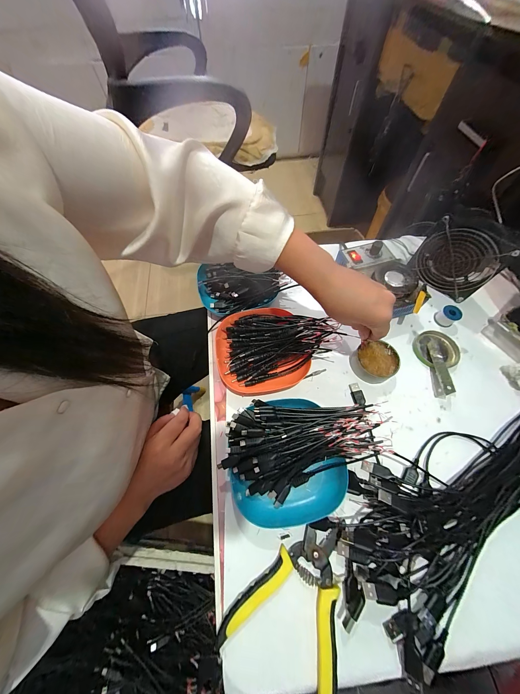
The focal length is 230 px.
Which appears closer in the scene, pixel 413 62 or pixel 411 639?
pixel 411 639

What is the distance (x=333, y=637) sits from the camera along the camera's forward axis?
234 mm

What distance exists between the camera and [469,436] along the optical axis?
322 mm

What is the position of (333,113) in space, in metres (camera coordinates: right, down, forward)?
(0.343, -1.084, 1.073)

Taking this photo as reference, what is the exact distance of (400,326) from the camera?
40.7 centimetres

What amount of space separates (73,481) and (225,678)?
24.6 cm

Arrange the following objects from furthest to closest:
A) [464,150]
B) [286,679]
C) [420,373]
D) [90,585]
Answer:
[464,150]
[420,373]
[90,585]
[286,679]

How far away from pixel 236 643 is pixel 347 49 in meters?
1.63

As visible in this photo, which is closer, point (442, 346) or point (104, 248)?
point (104, 248)

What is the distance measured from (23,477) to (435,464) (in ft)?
1.41

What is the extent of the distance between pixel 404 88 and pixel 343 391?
94.2 cm

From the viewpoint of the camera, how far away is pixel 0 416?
160mm

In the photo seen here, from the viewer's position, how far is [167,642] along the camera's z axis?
36.7 centimetres

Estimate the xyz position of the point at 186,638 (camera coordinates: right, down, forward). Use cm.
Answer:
(-11.9, 47.5, 37.7)

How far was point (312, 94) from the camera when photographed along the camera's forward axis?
120.9 cm

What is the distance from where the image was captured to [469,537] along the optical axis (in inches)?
10.25

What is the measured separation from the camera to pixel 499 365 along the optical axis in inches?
14.77

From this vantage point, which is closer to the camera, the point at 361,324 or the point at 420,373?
the point at 361,324

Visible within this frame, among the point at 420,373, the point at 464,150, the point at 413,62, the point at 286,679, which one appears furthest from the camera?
the point at 413,62

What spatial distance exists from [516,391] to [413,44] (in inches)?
35.30

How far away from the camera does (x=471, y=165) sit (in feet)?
1.56

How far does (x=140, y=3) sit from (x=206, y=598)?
2.10 m

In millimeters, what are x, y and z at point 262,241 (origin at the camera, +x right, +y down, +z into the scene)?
(3, -119, 261)
